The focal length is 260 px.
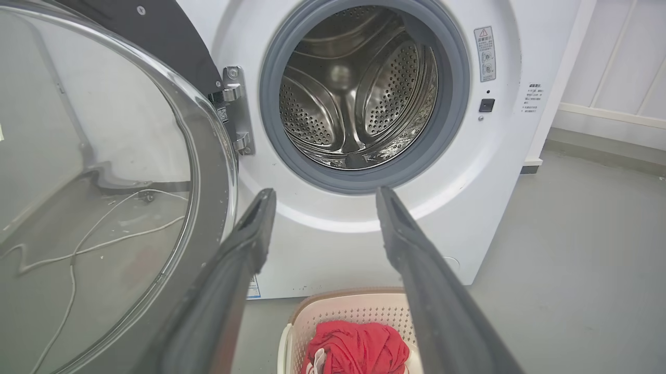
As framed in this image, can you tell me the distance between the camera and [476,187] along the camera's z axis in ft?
1.592

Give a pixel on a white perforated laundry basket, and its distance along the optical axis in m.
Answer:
(333, 312), 0.508 m

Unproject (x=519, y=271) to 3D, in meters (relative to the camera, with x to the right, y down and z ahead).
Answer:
(0.544, 0.262, 0.715)

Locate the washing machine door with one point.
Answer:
[103, 208]

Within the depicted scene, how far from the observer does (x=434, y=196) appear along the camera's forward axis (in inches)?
20.04

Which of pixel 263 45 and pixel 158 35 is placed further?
pixel 263 45

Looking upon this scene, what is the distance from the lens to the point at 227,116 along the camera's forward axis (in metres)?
0.360

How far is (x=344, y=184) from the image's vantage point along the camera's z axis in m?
0.491

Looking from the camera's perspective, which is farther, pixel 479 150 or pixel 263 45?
pixel 479 150

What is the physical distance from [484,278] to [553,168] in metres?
0.932

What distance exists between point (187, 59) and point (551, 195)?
1346 mm

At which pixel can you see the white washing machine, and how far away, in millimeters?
[333, 244], 536 millimeters

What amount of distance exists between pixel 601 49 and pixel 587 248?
1.221 metres

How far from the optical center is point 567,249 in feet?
2.563

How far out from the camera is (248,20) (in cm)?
34.6

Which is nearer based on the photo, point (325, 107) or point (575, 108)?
point (325, 107)

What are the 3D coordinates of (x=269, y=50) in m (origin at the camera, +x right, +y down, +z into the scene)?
(-0.091, -0.194, 0.370)

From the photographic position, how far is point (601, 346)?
1.730ft

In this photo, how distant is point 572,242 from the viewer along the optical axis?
0.807 meters

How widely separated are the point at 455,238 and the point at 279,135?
43.1 centimetres
